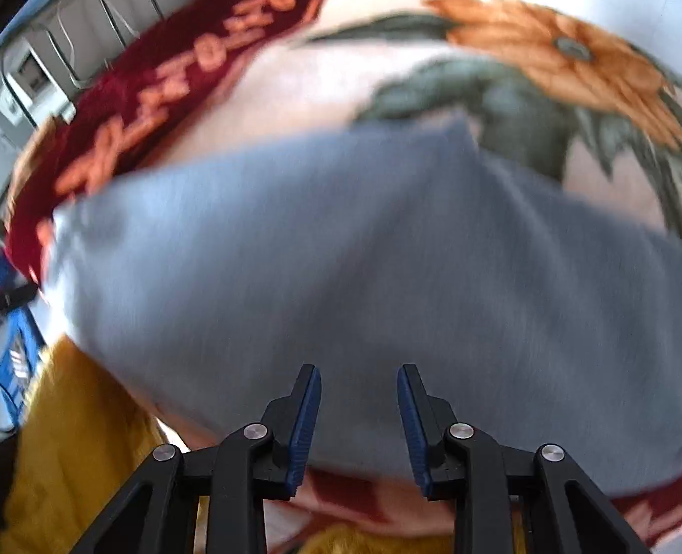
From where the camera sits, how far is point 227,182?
19.8cm

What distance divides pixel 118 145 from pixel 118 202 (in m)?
0.158

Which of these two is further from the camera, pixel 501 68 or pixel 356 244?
pixel 501 68

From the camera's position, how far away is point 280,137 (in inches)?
8.74

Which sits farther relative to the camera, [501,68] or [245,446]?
[501,68]

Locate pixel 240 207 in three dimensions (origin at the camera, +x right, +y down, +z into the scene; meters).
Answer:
(-0.066, -0.046, 0.190)

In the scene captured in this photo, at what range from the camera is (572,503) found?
0.043 meters

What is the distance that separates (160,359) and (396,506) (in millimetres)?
177

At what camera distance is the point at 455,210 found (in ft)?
0.552

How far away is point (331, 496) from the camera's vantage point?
0.162 meters

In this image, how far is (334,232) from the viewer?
0.569 feet

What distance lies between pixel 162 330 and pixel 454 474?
18.3 centimetres

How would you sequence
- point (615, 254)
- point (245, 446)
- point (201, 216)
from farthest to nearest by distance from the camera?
1. point (201, 216)
2. point (615, 254)
3. point (245, 446)

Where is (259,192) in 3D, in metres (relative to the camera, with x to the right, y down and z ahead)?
(-0.054, -0.055, 0.192)

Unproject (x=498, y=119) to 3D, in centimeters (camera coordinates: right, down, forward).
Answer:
(12.4, -13.0, 20.1)

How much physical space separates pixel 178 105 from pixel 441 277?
0.355 metres

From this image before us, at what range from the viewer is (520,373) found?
13.8 centimetres

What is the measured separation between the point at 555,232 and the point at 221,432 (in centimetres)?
23.1

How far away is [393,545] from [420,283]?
0.826 ft

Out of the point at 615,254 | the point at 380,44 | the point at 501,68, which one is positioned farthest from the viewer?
the point at 380,44

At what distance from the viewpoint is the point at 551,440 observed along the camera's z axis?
0.411ft

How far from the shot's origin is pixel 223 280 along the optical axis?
174 mm

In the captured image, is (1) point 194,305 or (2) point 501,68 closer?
(1) point 194,305
